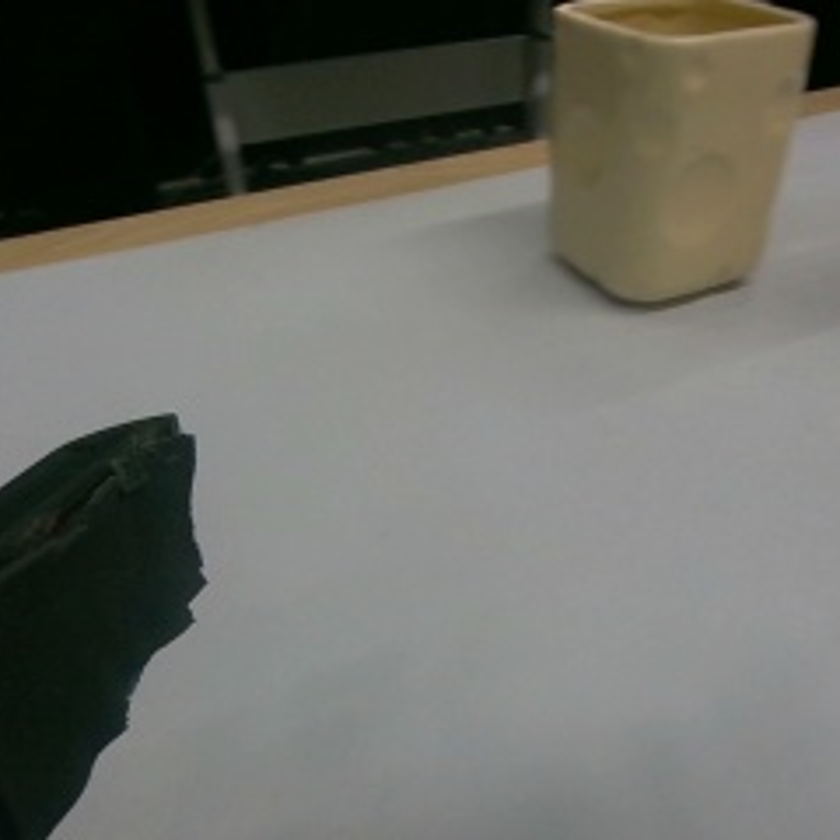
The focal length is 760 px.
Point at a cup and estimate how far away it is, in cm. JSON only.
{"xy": [680, 71], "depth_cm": 27.0}
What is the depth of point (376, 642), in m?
0.199
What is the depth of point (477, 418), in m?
0.275
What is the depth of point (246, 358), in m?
0.305
